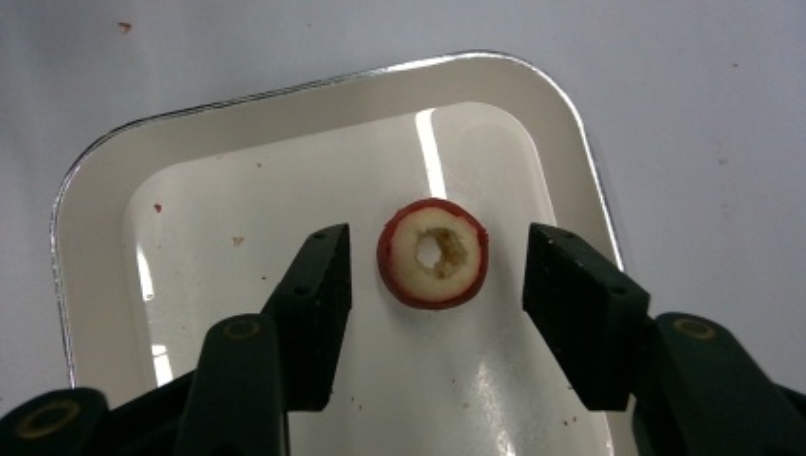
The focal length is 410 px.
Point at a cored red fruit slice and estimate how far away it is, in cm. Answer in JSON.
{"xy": [419, 266], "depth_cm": 10.8}
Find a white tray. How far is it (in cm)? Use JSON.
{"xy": [200, 192], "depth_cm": 13.0}
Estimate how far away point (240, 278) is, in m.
0.13
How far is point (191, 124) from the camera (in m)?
0.12
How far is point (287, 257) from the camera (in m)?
0.13
